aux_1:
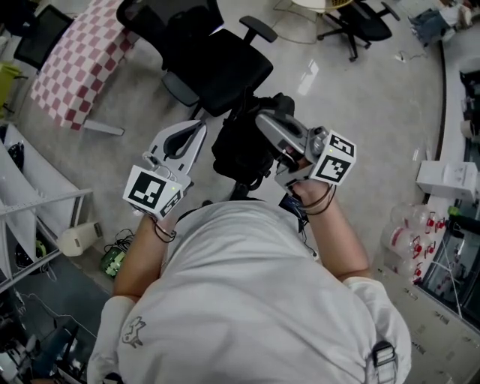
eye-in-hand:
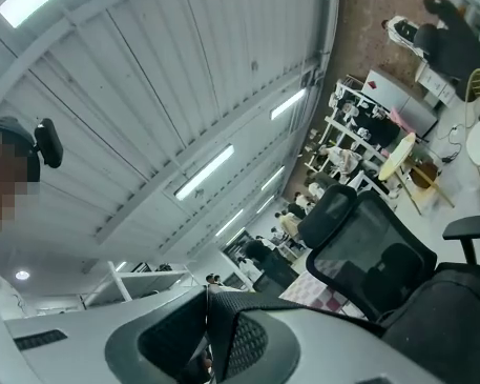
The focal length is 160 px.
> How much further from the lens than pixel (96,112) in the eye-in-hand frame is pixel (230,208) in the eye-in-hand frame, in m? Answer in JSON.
{"result_m": 3.58}
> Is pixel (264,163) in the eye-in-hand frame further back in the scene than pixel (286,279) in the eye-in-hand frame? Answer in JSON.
{"result": true}
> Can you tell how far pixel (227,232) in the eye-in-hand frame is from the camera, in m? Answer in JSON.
{"result_m": 4.73}
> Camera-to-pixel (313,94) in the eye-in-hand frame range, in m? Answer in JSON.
{"result_m": 3.91}
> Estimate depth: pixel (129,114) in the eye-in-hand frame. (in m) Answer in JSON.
{"result_m": 1.32}
